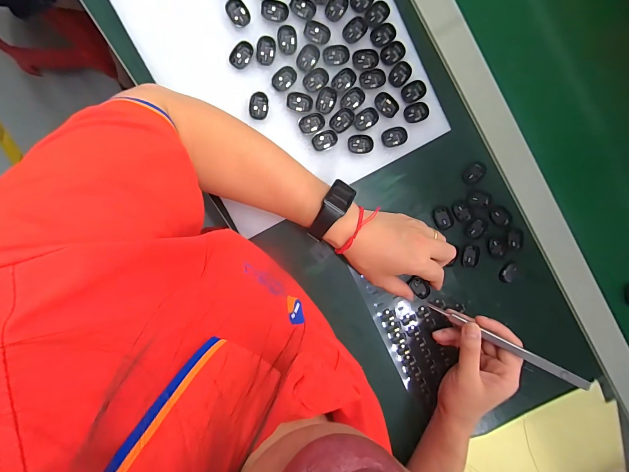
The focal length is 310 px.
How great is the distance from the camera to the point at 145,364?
0.134 metres

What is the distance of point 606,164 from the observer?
76.2 cm

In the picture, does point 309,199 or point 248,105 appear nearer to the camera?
point 309,199

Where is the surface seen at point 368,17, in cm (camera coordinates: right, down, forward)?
(5.6, -22.9, 32.8)

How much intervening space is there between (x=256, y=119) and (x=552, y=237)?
0.374 m

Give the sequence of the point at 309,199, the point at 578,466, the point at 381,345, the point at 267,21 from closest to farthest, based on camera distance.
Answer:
the point at 309,199, the point at 267,21, the point at 381,345, the point at 578,466

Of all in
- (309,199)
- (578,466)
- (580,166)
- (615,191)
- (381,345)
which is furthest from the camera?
(580,166)

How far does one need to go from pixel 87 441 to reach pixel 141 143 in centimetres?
17.8

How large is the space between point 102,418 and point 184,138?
0.694 ft

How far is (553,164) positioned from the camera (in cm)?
106.2

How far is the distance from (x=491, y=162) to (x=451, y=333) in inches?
7.93

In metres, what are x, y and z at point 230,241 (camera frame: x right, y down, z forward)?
(-0.071, 0.005, 0.265)

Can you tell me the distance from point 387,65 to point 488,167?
0.162 m

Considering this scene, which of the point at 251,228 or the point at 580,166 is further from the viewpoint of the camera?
the point at 580,166

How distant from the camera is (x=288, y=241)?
1.158 feet

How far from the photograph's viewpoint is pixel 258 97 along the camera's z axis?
1.076ft

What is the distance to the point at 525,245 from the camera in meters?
0.379

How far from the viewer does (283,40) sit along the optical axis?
12.74 inches

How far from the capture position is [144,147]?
0.218 m

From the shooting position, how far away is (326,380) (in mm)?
206

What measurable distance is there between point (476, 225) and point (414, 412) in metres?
0.238

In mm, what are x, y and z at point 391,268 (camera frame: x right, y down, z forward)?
(76, 32, 307)

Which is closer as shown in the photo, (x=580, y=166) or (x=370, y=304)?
(x=370, y=304)
